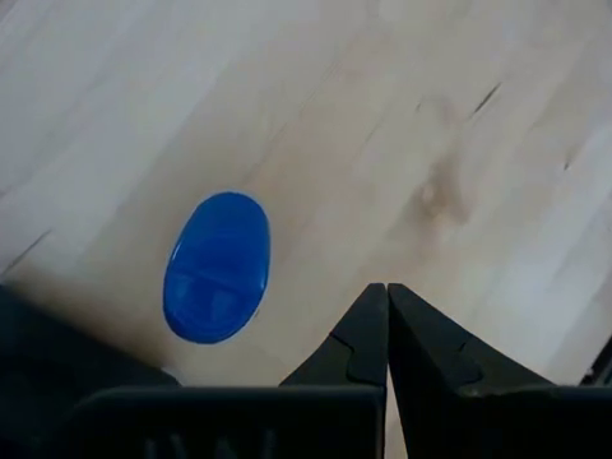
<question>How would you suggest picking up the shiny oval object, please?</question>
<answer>Gently, by its opposite sides.</answer>
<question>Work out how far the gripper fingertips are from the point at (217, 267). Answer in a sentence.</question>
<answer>It measures 10.3 cm.</answer>
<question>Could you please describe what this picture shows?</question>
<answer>A glossy blue oval object lies on a pale wooden surface, with dark gripper parts in the foreground.</answer>
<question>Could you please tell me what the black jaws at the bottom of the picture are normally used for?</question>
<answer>They are normally used for grasping and holding objects.</answer>
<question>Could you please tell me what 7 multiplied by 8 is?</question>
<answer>Seven multiplied by eight is 56.</answer>
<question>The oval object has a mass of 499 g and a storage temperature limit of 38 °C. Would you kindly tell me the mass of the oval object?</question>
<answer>499 g</answer>
